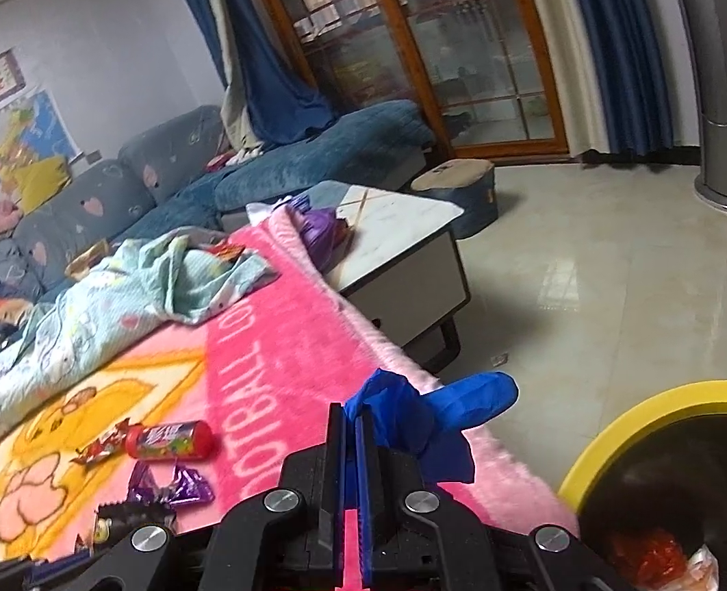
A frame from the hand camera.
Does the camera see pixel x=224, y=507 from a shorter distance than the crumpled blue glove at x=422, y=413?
nope

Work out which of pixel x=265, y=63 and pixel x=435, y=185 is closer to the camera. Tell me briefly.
Looking at pixel x=265, y=63 and pixel x=435, y=185, the camera sits closer to pixel x=435, y=185.

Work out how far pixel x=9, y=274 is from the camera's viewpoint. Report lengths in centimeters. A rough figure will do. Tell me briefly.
From the lens, pixel x=9, y=274 is about 180cm away.

